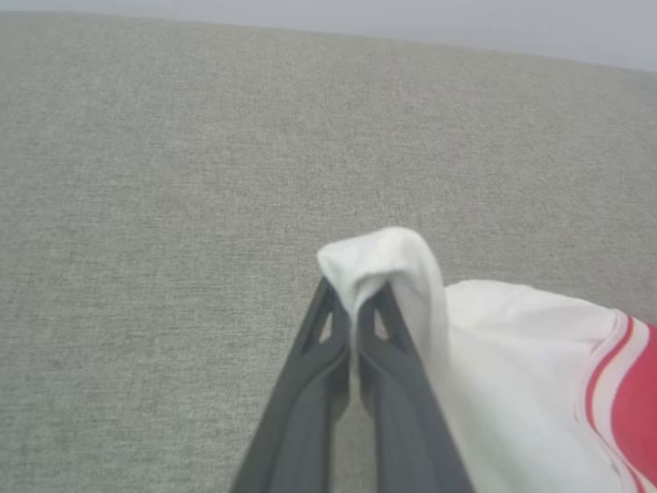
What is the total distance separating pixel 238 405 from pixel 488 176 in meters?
0.20

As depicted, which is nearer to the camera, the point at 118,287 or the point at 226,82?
the point at 118,287

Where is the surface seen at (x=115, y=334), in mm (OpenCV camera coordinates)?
(-86, 36, 190)

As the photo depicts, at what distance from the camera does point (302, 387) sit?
71mm

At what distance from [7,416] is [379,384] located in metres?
0.16

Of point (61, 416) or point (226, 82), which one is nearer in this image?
point (61, 416)

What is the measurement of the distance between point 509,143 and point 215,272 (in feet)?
0.70

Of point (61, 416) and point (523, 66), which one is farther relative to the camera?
point (523, 66)

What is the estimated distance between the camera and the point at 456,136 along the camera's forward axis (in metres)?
0.30

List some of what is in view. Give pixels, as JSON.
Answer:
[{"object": "white sleeve", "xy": [522, 374]}]

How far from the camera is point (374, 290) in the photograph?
89 mm

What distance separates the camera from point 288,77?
338 millimetres

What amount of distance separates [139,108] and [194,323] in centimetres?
16.4

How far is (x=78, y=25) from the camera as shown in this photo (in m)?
0.38

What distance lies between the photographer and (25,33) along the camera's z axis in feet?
1.19

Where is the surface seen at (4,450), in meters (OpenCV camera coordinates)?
(-0.112, 0.070, 0.161)

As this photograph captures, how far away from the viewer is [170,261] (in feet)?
0.70

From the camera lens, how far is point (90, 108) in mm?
288
